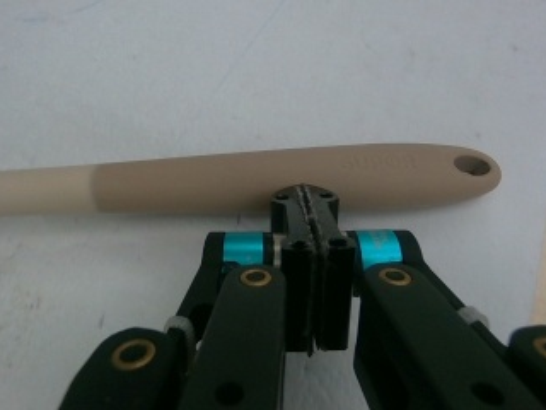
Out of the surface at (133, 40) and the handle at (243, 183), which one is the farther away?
The surface at (133, 40).
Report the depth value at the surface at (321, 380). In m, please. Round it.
0.10 m.
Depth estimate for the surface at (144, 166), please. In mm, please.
95 mm.
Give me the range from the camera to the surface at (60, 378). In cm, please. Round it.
10 cm.
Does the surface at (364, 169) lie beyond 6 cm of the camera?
Yes.
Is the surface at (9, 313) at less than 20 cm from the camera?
Yes.
